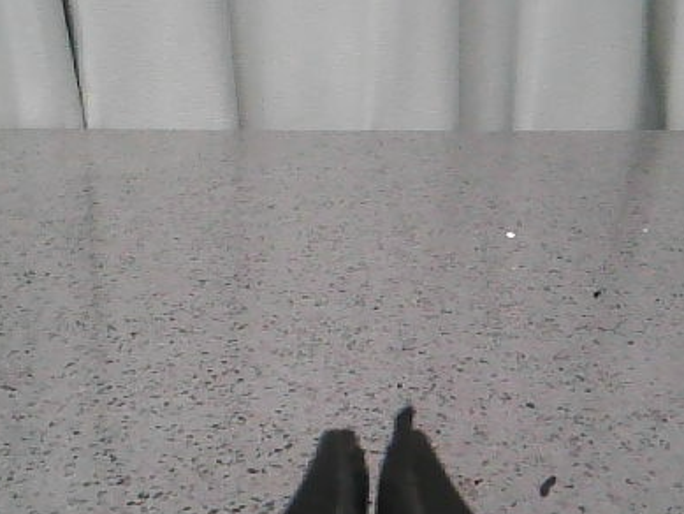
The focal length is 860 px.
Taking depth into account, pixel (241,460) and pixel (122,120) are 15.7 inches apart.
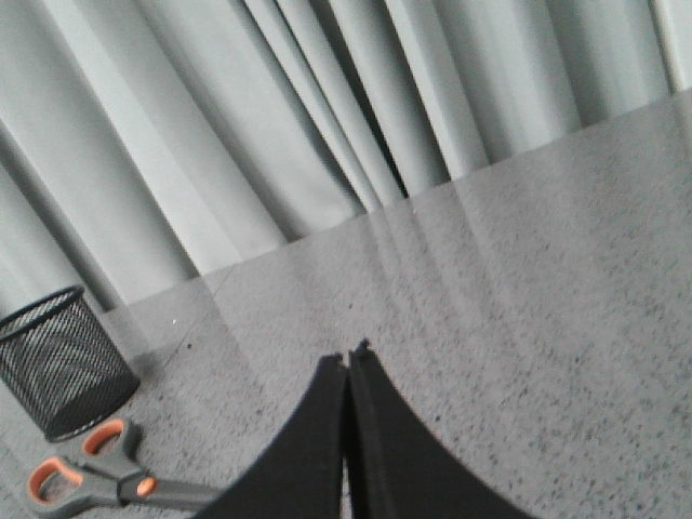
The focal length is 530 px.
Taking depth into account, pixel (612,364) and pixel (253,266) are 18.8 inches apart.
